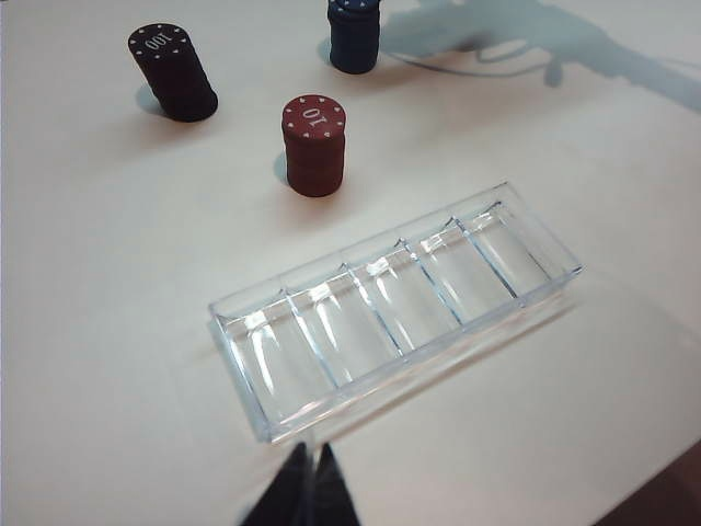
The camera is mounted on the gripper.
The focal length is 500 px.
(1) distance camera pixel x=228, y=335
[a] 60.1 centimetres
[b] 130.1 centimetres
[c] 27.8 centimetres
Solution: c
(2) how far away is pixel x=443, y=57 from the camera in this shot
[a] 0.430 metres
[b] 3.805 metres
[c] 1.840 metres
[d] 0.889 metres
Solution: a
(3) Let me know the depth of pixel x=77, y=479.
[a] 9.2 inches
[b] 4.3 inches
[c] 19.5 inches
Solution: a
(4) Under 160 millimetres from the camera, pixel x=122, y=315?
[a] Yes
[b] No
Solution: b
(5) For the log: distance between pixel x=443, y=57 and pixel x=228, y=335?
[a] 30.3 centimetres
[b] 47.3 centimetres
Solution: a
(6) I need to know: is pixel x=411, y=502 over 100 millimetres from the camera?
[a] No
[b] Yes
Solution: b
